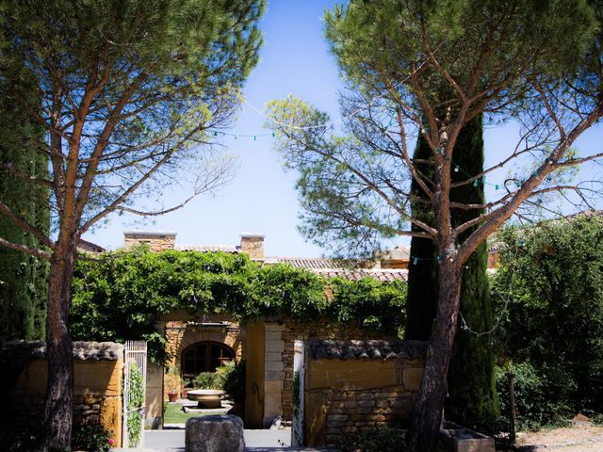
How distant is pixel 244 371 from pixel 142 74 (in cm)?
1043

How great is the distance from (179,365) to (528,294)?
12.8 metres

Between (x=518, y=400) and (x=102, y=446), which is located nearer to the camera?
(x=102, y=446)

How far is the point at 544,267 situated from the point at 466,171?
7.31 feet

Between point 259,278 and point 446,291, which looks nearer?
point 446,291

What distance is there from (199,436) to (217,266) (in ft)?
17.1

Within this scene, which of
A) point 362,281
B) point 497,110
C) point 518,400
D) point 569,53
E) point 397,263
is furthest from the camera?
point 397,263

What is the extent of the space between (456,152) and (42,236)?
21.0ft

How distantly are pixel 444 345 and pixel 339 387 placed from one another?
1569 mm

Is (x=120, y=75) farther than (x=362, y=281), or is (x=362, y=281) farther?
(x=362, y=281)

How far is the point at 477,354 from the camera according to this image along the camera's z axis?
10.3m

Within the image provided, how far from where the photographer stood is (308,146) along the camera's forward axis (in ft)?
28.5

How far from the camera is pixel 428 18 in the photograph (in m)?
7.53

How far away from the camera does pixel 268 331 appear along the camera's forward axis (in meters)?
13.6

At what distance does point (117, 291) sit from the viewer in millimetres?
12297

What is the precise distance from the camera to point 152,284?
486 inches

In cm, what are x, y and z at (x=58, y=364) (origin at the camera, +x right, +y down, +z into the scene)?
(-288, 165, 789)

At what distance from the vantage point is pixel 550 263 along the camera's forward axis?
11250 millimetres

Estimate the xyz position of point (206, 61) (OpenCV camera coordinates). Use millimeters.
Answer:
(-1264, -2194, 8859)

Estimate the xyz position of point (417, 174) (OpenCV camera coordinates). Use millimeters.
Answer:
(1658, -732, 9461)

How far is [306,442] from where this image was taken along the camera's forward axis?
8.76 metres

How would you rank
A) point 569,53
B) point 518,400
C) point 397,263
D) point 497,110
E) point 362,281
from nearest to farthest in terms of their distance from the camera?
point 569,53 → point 497,110 → point 518,400 → point 362,281 → point 397,263

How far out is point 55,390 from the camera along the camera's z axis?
7820 millimetres
